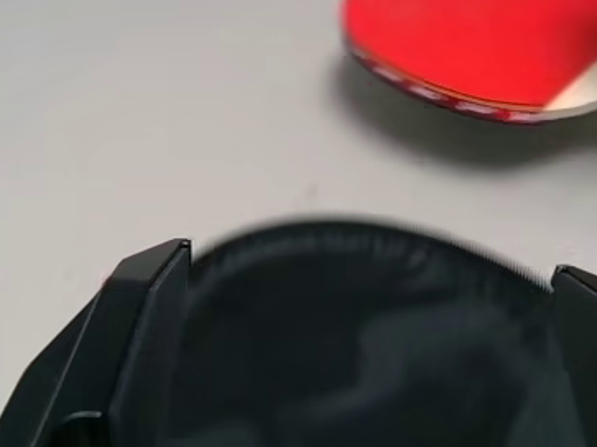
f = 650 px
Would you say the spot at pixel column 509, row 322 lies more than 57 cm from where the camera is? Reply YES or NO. NO.
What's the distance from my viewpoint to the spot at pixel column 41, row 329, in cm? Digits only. 28.6
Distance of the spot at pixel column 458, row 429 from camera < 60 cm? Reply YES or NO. YES.
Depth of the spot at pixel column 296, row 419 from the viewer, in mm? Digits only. 239
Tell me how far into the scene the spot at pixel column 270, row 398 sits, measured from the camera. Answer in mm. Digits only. 246
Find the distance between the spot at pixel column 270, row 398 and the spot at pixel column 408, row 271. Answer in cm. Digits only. 8.1
